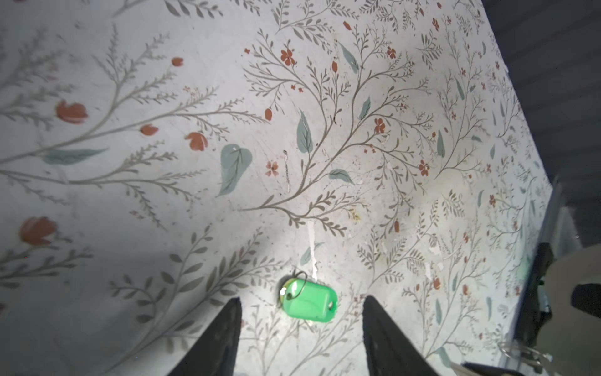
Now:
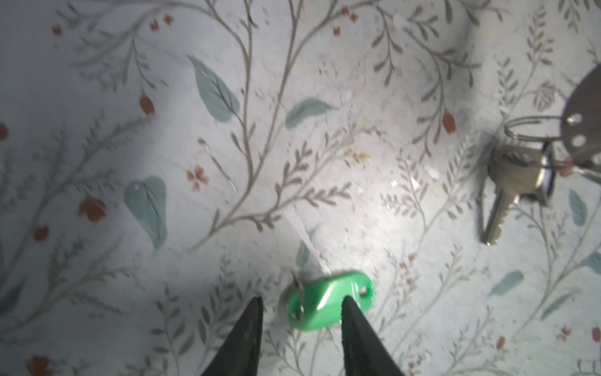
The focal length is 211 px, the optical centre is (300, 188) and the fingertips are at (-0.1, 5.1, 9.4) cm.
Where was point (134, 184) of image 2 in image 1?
[234, 146]
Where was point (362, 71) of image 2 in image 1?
[369, 175]
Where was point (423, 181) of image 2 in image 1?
[379, 250]
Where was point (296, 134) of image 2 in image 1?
[331, 183]
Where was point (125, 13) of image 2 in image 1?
[283, 71]
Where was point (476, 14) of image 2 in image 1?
[416, 185]
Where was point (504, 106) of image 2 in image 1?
[418, 234]
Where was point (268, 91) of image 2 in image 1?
[328, 153]
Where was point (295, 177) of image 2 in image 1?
[322, 205]
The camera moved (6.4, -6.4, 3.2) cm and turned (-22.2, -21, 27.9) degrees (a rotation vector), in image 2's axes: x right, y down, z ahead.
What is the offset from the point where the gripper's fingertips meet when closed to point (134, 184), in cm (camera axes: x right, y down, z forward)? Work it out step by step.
Same point in image 1: (234, 146)
Lens distortion: small
Corrected for the turn = (234, 146) rotated by (22.2, 21, -27.9) degrees = (274, 80)
Parallax in x = 274 - 134 = 140 px
Pixels from centre = 274 - 300 = -26 px
Depth = (focal length × move right - pixels from centre × move ahead) / parallax = (211 × 6.4 - (-26) × 3.2) / 140 = (1350.4 - (-83.2)) / 140 = 1433.6 / 140 = 10.2 cm
Right of the camera = (x - centre x) × depth / focal length = (134 - 300) × 10.2 / 211 = -8.0 cm
Down from the camera = (y - centre y) × depth / focal length = (184 - 188) × 10.2 / 211 = -0.2 cm
From the fingertips = (right, down, depth) - fingertips = (-8.0, -0.2, 10.2) - (-0.1, 5.1, 9.4) = (-7.9, -5.3, 0.8) cm
Is that point where the fingertips would close? no
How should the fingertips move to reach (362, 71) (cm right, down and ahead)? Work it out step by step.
Same point in image 1: (369, 175)
Lens distortion: small
Corrected for the turn = (369, 175) rotated by (22.2, 21, -27.9) degrees = (444, 5)
Parallax in x = 444 - 362 = 82 px
Pixels from centre = 444 - 300 = 144 px
Depth = (focal length × move right - pixels from centre × move ahead) / parallax = (211 × 6.4 - 144 × 3.2) / 82 = (1350.4 - 460.8) / 82 = 889.6 / 82 = 10.8 cm
Right of the camera ≈ 3.1 cm
Down from the camera ≈ -5.6 cm
From the fingertips = (right, down, depth) - fingertips = (3.1, -5.6, 10.8) - (-0.1, 5.1, 9.4) = (3.2, -10.7, 1.4) cm
Is that point where the fingertips would close? no
